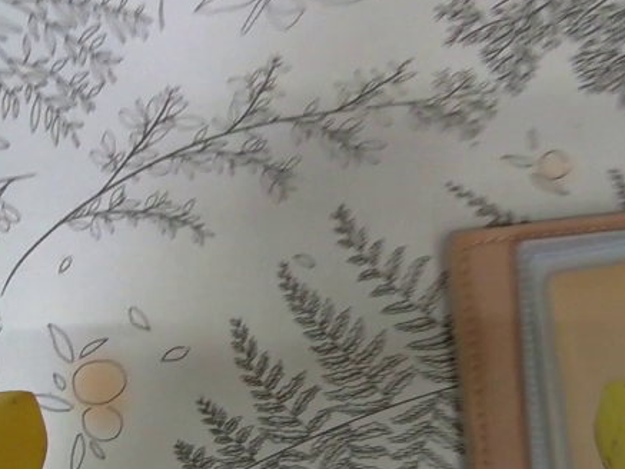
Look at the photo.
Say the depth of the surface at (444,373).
14.2 centimeters, roughly.
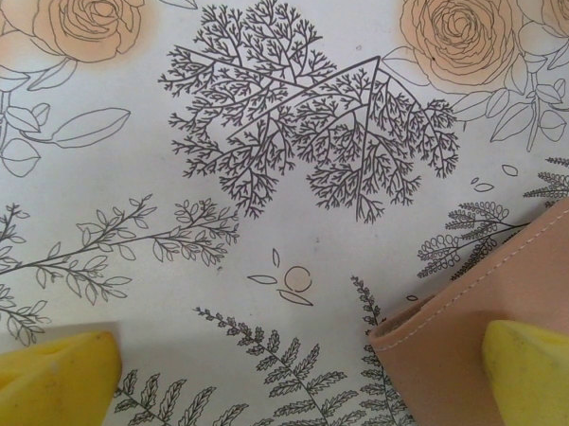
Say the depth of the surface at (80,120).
9.7 centimeters, roughly.
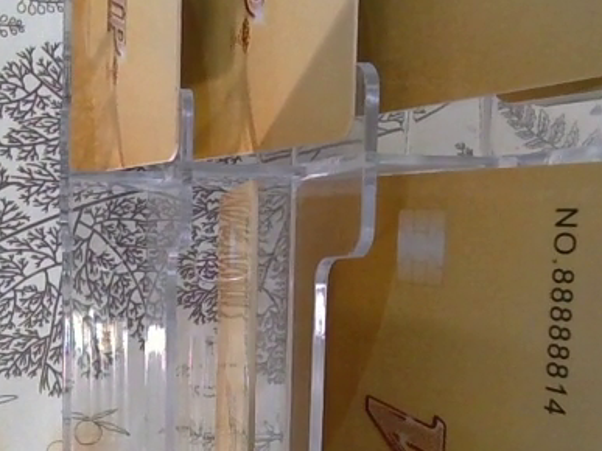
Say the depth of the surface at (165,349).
15.1 centimeters, roughly.
